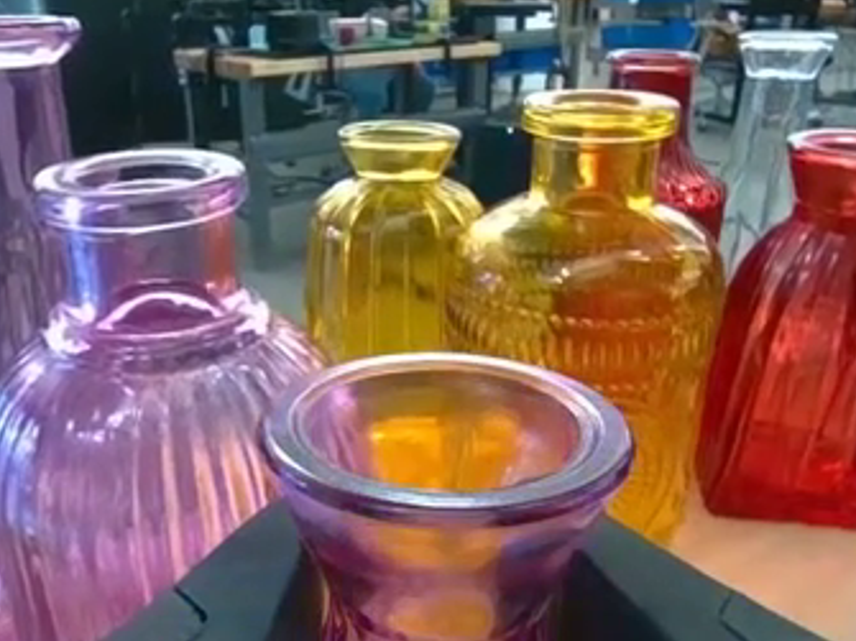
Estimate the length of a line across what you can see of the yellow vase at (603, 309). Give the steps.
Physical size ≈ 6.1 cm
Endpoints: (454, 284), (716, 328)
Apparent size = √((716 − 454)² + (328 − 284)²) = 266 px
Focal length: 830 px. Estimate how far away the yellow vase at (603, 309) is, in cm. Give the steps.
Distance = focal length × physical size ÷ apparent size = 830 × 6.1 ÷ 266 = 19.0 cm
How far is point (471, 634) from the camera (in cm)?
8.0
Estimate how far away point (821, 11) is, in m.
5.117
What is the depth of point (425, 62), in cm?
357.2
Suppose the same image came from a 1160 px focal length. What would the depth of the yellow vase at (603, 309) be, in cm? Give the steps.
Distance = focal length × physical size ÷ apparent size = 1160 × 6.1 ÷ 266 = 26.6 cm
